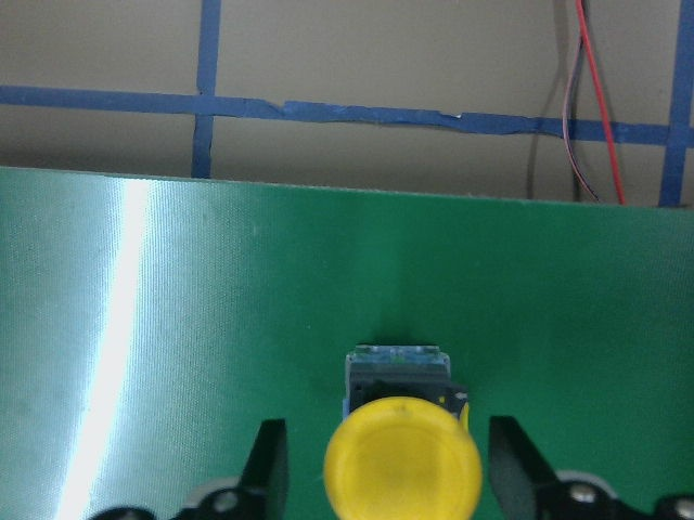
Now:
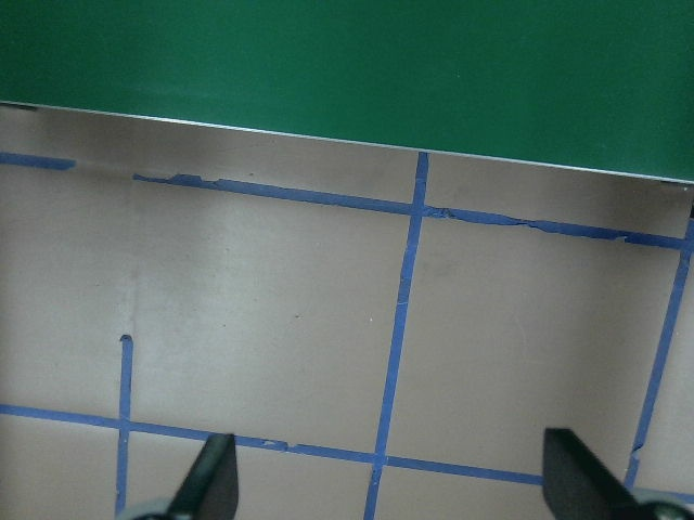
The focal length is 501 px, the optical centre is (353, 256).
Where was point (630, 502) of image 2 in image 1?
on the gripper
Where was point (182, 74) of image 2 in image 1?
out of view
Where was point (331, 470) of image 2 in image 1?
out of view
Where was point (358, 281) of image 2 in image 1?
out of view
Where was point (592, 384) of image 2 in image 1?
out of view
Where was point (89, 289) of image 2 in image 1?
out of view
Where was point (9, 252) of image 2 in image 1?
out of view
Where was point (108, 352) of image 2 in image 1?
out of view
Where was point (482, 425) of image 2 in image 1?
out of view
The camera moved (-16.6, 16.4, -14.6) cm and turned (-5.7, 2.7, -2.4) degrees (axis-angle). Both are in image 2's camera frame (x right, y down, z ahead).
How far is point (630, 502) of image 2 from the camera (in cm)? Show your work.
Match in image 1: it moves with the camera, so can't triangulate
Estimated depth ≈ 11.0 cm
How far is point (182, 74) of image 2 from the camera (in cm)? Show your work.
Match in image 1: out of view, so can't triangulate
Estimated depth ≈ 35.2 cm
